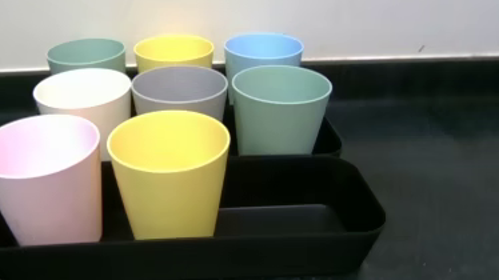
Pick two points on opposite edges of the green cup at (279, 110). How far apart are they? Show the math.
Physical size ≈ 7.0 cm
Edges: (235, 111), (325, 109)
Size in the image = √((325 − 235)² + (111 − 109)²) = 90 px
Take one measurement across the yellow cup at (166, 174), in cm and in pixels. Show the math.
Physical size ≈ 6.6 cm
Edges: (116, 177), (224, 171)
Size in the image = √((224 − 116)² + (177 − 171)²) = 108 px
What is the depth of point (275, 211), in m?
0.349
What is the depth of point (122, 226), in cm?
33.4
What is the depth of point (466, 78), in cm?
50.7
